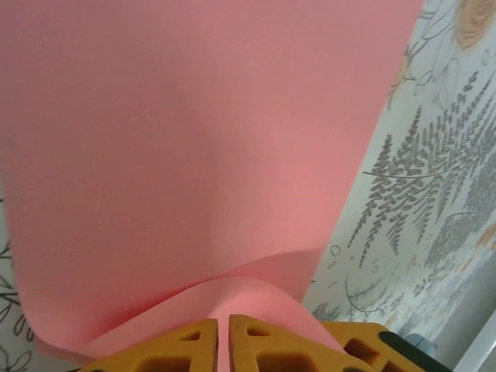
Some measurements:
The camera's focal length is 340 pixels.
[INFO] hand move to the pink sheet located at column 182, row 139: Left by 0.9 cm, then up by 5.4 cm, then back by 0.2 cm.
